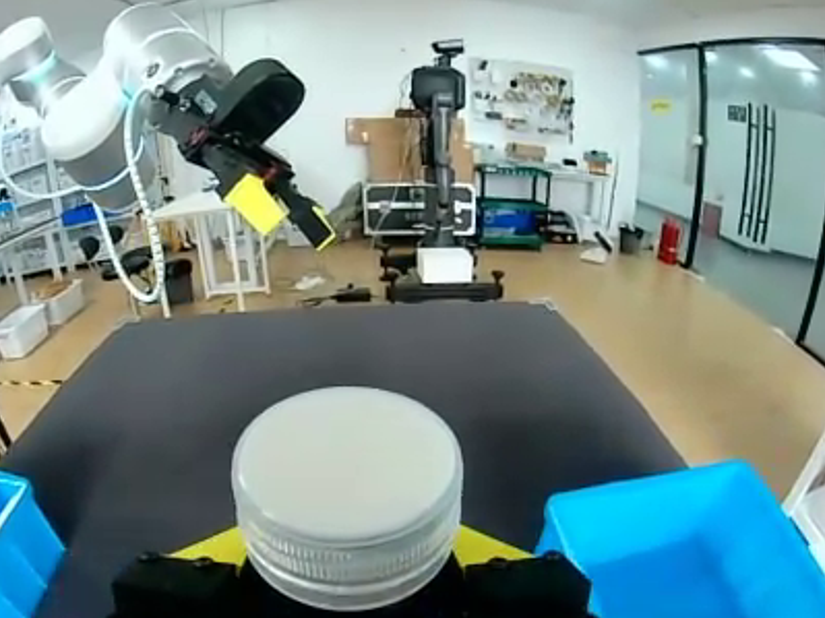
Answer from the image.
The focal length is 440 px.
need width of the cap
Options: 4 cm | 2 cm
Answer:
4 cm
